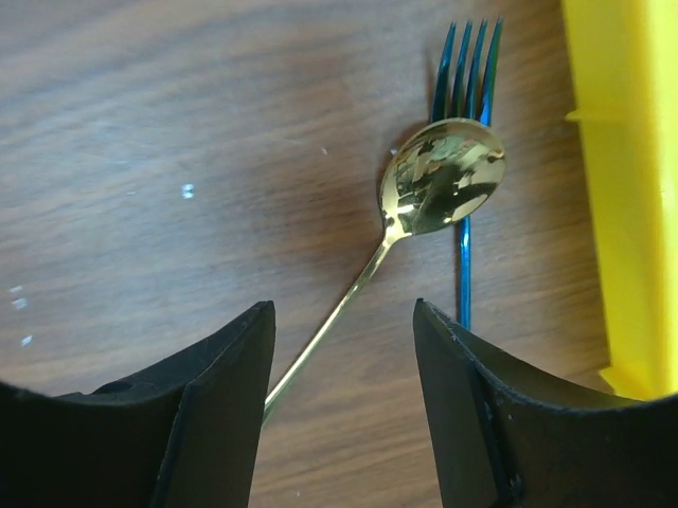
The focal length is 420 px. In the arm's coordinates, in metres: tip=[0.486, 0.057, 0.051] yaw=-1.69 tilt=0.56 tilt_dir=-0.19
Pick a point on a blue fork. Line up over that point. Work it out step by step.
Blue fork: at (456, 105)
Where the gripper would land: (340, 274)
Gap right in the picture ≈ 0.044 m
Gap up in the picture ≈ 0.070 m
Picture right, in the arm's axes = (cos(yaw), sin(yaw)) = (cos(-1.69), sin(-1.69)) = (-0.119, -0.993)
Picture up, in the arm's axes = (-sin(yaw), cos(yaw)) = (0.993, -0.119)
Move = gap right × picture right + gap up × picture up = 0.044 × (-0.119, -0.993) + 0.070 × (0.993, -0.119) = (0.064, -0.052) m
Goal = tip + move = (0.486, 0.057) + (0.064, -0.052) = (0.550, 0.005) m
Length of the move = √(0.064² + (-0.052)²) = 0.082 m
Lined up before the move (within 0.02 m)? 0.082 ≥ 0.02, so no
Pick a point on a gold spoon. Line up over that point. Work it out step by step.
Gold spoon: at (448, 168)
Where the gripper would land: (340, 274)
Gap right in the picture ≈ 0.036 m
Gap up in the picture ≈ 0.049 m
Picture right, in the arm's axes = (cos(yaw), sin(yaw)) = (cos(-1.69), sin(-1.69)) = (-0.119, -0.993)
Picture up, in the arm's axes = (-sin(yaw), cos(yaw)) = (0.993, -0.119)
Move = gap right × picture right + gap up × picture up = 0.036 × (-0.119, -0.993) + 0.049 × (0.993, -0.119) = (0.044, -0.042) m
Goal = tip + move = (0.486, 0.057) + (0.044, -0.042) = (0.530, 0.015) m
Length of the move = √(0.044² + (-0.042)²) = 0.061 m
Lined up before the move (within 0.02 m)? 0.061 ≥ 0.02, so no
